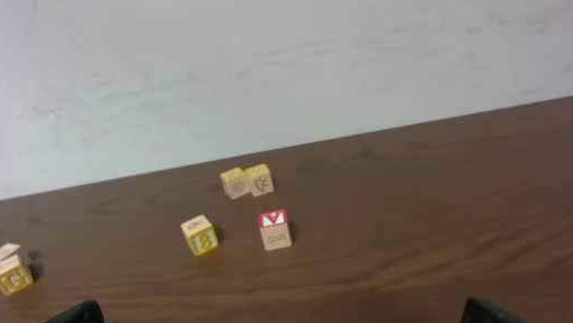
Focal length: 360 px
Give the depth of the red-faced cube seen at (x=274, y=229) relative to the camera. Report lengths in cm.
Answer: About 37.3 centimetres.
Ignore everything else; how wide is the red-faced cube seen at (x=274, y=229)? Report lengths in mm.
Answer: About 29 millimetres.
